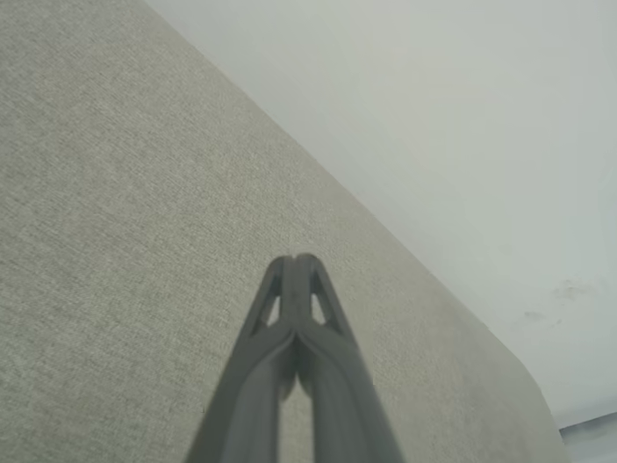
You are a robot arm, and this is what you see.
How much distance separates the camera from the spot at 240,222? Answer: 292 millimetres
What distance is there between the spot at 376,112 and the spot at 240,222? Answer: 410 millimetres
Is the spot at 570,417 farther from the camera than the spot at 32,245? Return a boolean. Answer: true
